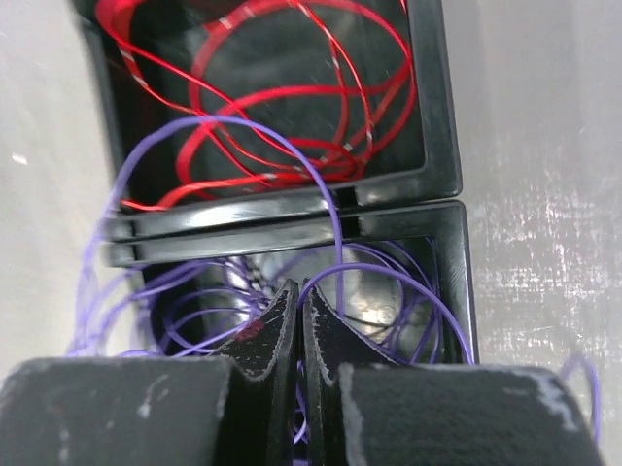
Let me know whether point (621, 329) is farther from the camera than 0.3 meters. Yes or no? no
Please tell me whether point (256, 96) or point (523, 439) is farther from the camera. point (256, 96)
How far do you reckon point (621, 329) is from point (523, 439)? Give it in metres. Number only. 0.189
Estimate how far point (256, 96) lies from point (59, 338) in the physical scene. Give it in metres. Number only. 0.241
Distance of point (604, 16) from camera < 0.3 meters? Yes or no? yes
